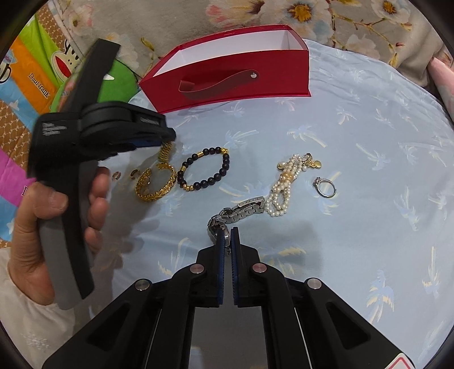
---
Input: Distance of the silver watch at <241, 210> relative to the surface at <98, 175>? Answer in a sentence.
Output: The distance of the surface at <98, 175> from the silver watch at <241, 210> is about 12.8 centimeters.
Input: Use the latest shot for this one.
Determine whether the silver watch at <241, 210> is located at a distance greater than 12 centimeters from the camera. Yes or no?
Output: yes
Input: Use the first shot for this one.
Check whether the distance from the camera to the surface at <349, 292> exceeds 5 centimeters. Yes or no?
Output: yes
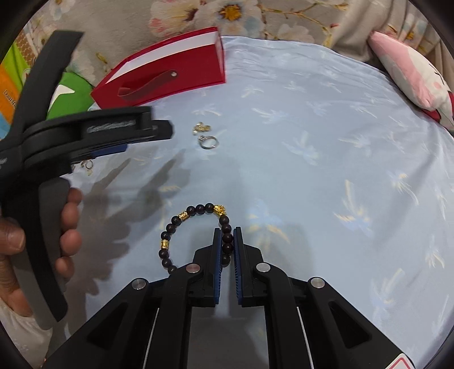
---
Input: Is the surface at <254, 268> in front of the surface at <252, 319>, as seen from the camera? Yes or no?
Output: yes
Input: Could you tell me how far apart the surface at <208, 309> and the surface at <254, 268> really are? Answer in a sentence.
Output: The surface at <208, 309> and the surface at <254, 268> are 6.1 centimeters apart.
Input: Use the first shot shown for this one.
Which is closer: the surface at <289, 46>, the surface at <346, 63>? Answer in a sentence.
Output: Of the surface at <289, 46> and the surface at <346, 63>, the one in front from the camera's view is the surface at <346, 63>.
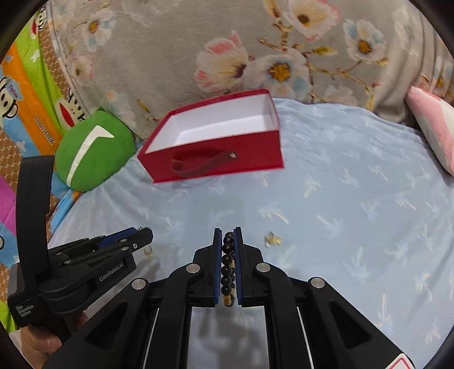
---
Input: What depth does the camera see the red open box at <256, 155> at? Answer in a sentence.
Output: From the lens, the red open box at <256, 155> is about 34.1 centimeters away.
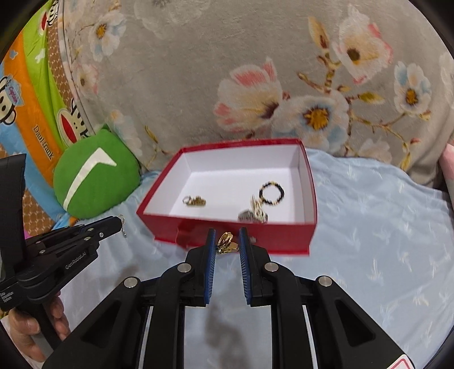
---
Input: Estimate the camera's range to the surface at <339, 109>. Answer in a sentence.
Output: Relative to the camera, the surface at <339, 109> sits at a depth of 33.5 centimeters.
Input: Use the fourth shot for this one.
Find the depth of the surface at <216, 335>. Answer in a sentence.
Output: Seen from the camera, the surface at <216, 335> lies at a depth of 18.9 centimeters.
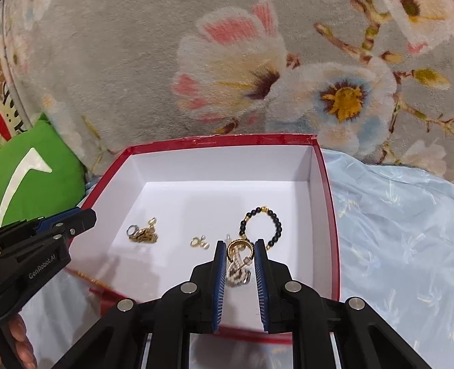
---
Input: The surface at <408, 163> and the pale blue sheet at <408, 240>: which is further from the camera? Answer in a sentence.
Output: When the surface at <408, 163> and the pale blue sheet at <408, 240> are compared by camera distance, the farther is the surface at <408, 163>.
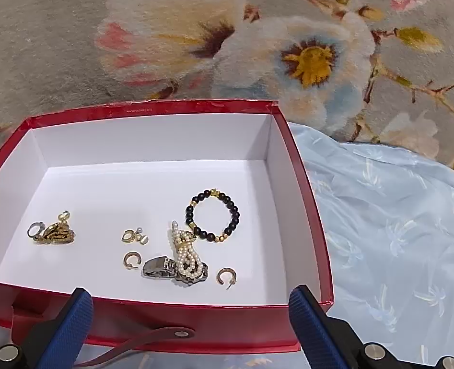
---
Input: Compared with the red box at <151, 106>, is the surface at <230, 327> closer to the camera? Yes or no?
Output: yes
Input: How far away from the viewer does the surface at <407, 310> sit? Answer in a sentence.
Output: From the lens, the surface at <407, 310> is about 25.4 centimeters away.
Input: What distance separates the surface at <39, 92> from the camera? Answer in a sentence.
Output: The distance between the lens and the surface at <39, 92> is 34.4 centimeters.
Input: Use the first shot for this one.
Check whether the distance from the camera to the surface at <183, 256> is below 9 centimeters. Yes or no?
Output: no
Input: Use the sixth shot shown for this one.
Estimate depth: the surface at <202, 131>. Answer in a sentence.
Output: Measured from the camera, the surface at <202, 131> is 36.6 centimeters away.
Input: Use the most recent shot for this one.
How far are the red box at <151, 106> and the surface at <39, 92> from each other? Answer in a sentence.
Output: The direct distance between the red box at <151, 106> and the surface at <39, 92> works out to 17.5 centimeters.
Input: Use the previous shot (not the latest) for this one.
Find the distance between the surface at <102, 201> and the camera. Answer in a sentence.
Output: The surface at <102, 201> has a depth from the camera of 30.0 centimeters.
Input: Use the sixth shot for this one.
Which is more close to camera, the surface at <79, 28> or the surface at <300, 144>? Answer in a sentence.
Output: Out of the surface at <79, 28> and the surface at <300, 144>, closest to the camera is the surface at <79, 28>.
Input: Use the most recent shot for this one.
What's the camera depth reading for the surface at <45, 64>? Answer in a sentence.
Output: Relative to the camera, the surface at <45, 64> sits at a depth of 31.6 centimeters.
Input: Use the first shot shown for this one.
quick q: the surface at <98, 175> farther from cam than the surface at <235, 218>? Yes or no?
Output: no
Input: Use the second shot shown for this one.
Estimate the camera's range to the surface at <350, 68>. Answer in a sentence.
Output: Measured from the camera, the surface at <350, 68> is 32.6 centimeters away.
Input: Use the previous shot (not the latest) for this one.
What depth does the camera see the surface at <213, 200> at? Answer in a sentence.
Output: The distance from the camera to the surface at <213, 200> is 34.0 centimeters.
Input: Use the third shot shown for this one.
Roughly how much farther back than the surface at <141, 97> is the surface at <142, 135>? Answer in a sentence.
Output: The additional distance from the camera to the surface at <142, 135>, beyond the surface at <141, 97>, is 13.3 centimeters.
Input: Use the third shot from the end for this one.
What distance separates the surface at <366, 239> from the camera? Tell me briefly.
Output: The camera depth at the surface at <366, 239> is 26.1 centimeters.
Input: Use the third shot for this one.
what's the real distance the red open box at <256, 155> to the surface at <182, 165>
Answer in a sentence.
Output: The vector from the red open box at <256, 155> to the surface at <182, 165> has a length of 15.9 centimeters.
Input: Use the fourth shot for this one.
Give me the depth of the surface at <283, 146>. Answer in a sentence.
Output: Looking through the camera, the surface at <283, 146> is about 41.2 centimeters away.
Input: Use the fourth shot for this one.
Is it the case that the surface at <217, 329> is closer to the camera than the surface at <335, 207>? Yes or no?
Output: yes
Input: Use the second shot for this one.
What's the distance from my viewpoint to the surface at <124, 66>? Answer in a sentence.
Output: From where the picture was taken, the surface at <124, 66> is about 39.7 centimeters away.
